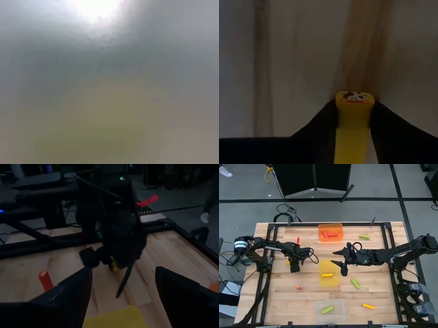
Input: What's the depth to the spot at pixel (423,17)? Roughly is fine. Write numbers in words.
Output: seventy-four millimetres
Input: For this image, determine the depth of the spot at pixel (318,126). Roughly is fine. Write numbers in words.
Output: sixty-eight millimetres
Input: How far does the yellow block at (353,125) lie from the point of view of this shot? Roughly is fine. Write numbers in words.
Output: ninety-seven millimetres
Input: Compare the spot at pixel (323,78) with the spot at pixel (411,46): which one is closer to the camera?
Output: the spot at pixel (411,46)
Input: Find the distance between the spot at pixel (314,92) and the camera. Roughly is fine. Write numbers in words.
Output: one hundred eight millimetres
